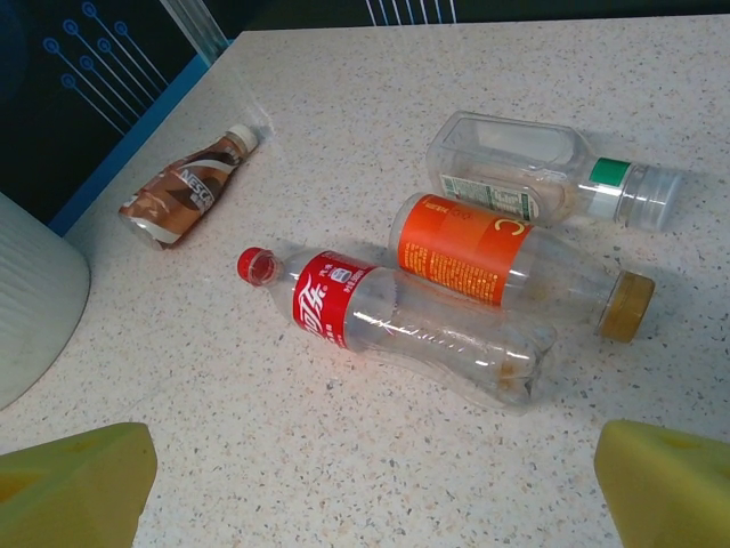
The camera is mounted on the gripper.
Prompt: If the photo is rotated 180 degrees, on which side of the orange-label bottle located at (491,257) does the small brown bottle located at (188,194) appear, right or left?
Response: Right

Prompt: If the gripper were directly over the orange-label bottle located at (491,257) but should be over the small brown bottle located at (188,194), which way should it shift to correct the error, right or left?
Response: Left

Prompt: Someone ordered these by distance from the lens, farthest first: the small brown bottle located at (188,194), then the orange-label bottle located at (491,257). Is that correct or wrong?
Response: Correct

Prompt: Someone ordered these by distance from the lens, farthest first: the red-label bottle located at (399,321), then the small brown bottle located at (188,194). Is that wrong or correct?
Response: Wrong

